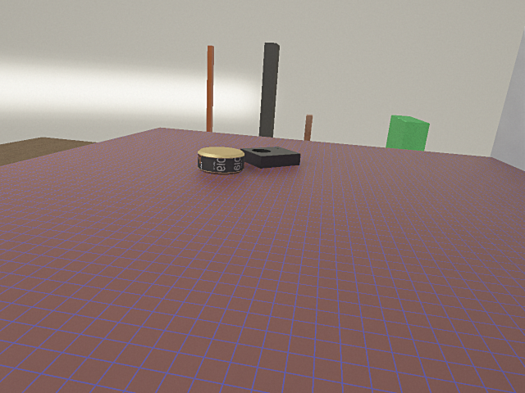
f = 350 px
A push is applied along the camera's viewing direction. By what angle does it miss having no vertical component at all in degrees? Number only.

18

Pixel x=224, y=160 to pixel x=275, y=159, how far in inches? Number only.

5

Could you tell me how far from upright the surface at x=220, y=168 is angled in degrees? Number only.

1

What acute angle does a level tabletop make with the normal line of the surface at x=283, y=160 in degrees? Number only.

0

